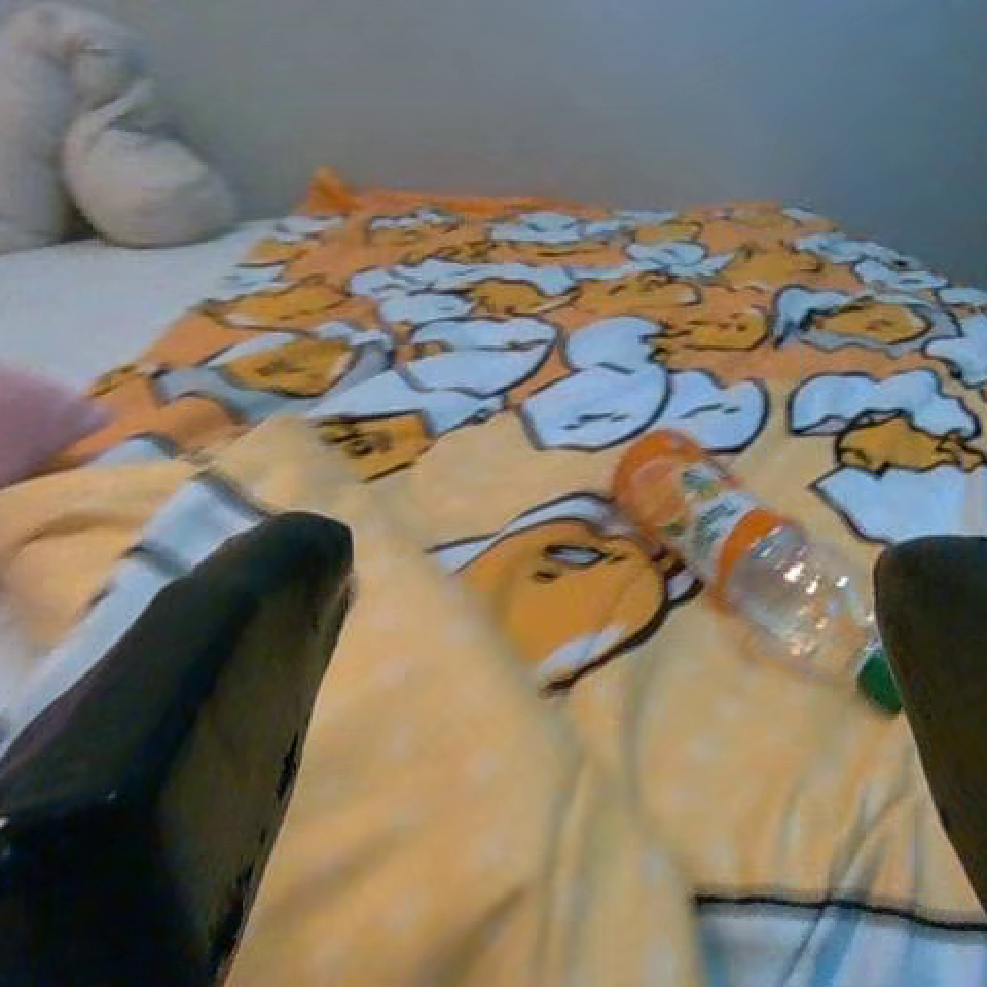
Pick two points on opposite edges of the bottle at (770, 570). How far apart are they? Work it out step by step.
True span: about 5.0 cm
Opposite edges: (734, 610), (805, 533)
Span in pixels = sqrt((805 - 734)^2 + (610 - 533)^2) = 105 px
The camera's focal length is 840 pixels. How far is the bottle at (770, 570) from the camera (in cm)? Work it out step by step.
Distance from the camera = focal length * true span / span in pixels = 840 * 5.0 / 105 = 40.0 cm
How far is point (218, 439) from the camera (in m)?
0.560
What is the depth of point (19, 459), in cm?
46.7
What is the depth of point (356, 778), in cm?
26.5
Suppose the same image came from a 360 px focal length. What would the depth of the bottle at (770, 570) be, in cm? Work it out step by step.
Distance from the camera = focal length * true span / span in pixels = 360 * 5.0 / 105 = 17.1 cm
